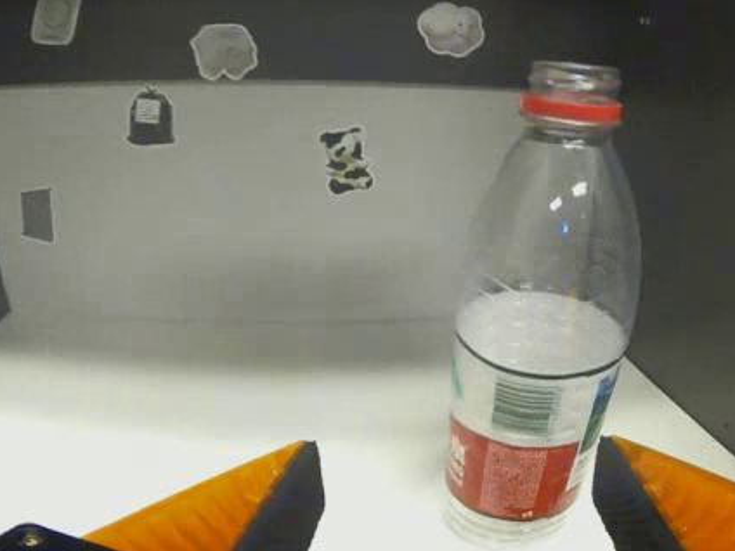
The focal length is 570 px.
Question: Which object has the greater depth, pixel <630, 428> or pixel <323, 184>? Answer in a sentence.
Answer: Looking at pixel <630, 428> and pixel <323, 184>, the one further back is pixel <323, 184>.

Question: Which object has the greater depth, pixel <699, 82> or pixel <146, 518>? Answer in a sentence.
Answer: Looking at pixel <699, 82> and pixel <146, 518>, the one further back is pixel <699, 82>.

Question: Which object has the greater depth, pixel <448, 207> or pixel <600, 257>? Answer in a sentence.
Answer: Looking at pixel <448, 207> and pixel <600, 257>, the one further back is pixel <448, 207>.

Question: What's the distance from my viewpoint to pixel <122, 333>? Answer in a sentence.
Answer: From where the picture was taken, pixel <122, 333> is about 42.3 centimetres away.

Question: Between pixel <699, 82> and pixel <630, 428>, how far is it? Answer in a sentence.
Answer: Pixel <630, 428> and pixel <699, 82> are 24.5 centimetres apart.

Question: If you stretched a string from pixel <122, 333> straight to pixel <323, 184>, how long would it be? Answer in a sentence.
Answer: The distance from pixel <122, 333> to pixel <323, 184> is 21.5 centimetres.

